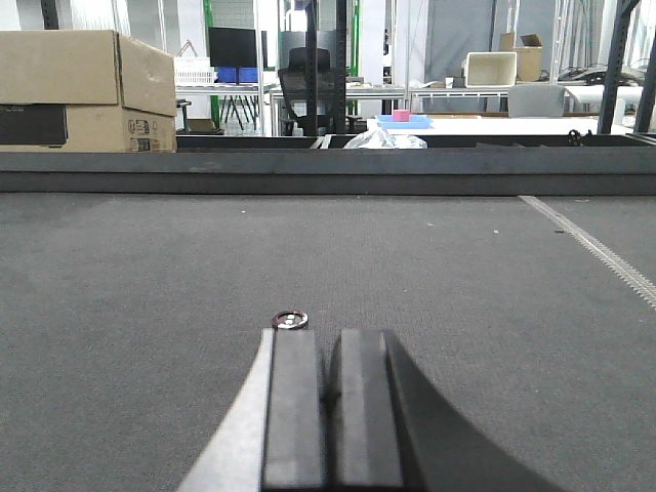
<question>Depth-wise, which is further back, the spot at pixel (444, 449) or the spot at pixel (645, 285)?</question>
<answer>The spot at pixel (645, 285)</answer>
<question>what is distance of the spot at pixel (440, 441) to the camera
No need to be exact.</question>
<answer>8 cm</answer>
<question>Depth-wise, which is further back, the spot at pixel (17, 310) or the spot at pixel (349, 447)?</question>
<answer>The spot at pixel (17, 310)</answer>
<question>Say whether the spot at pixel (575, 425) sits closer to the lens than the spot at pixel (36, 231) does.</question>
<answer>Yes</answer>
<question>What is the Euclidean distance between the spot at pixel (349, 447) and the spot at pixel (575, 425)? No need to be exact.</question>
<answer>32 cm</answer>
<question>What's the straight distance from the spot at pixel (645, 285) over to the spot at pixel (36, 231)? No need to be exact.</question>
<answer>78 cm</answer>
